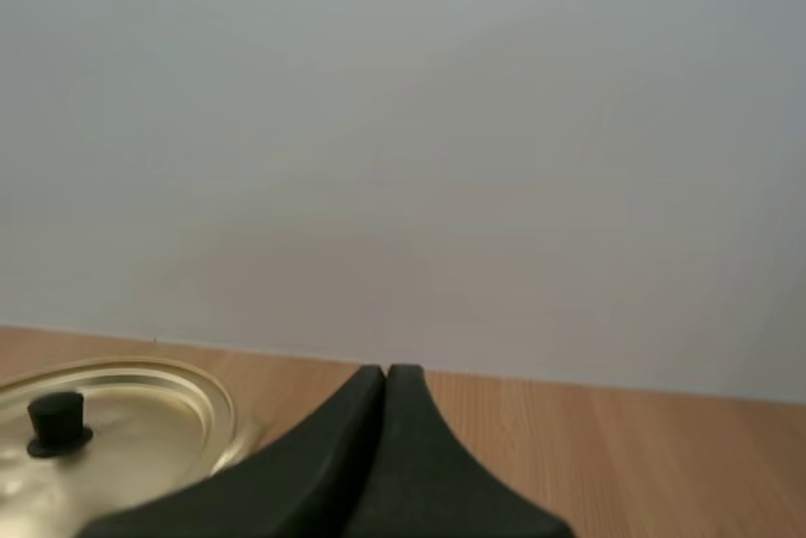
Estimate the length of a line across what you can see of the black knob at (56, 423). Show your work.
Actual size ≈ 3.1 cm
Endpoints: (50, 393), (62, 454)
Size in the image = √((62 - 50)² + (454 - 393)²) = 62 px
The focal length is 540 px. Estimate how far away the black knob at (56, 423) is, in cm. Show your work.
Distance from the camera = focal length × actual size / size in the image = 540 × 3.1 / 62 = 27.0 cm
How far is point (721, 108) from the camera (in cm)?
42.4
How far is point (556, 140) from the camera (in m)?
0.442
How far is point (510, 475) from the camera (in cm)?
38.7
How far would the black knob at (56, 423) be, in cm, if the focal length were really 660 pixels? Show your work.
Distance from the camera = focal length × actual size / size in the image = 660 × 3.1 / 62 = 33.0 cm
